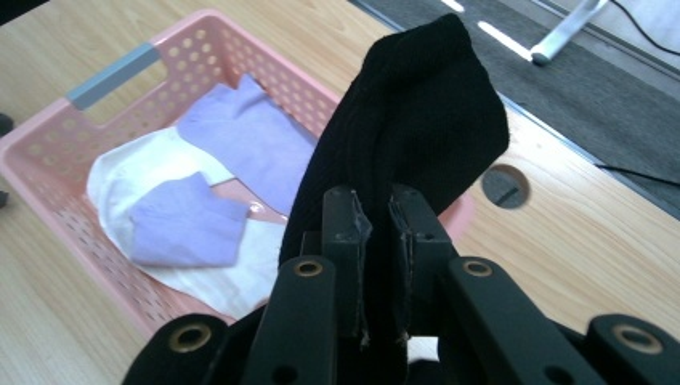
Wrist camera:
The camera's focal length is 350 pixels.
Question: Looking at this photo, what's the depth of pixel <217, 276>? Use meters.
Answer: about 0.29 meters

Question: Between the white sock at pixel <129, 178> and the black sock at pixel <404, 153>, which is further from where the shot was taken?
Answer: the white sock

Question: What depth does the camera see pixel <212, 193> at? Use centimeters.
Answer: about 32 centimeters

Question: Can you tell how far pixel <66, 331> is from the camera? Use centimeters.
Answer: about 28 centimeters

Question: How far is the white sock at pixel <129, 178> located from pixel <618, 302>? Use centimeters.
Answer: about 45 centimeters

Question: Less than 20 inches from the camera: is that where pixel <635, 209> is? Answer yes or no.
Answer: yes

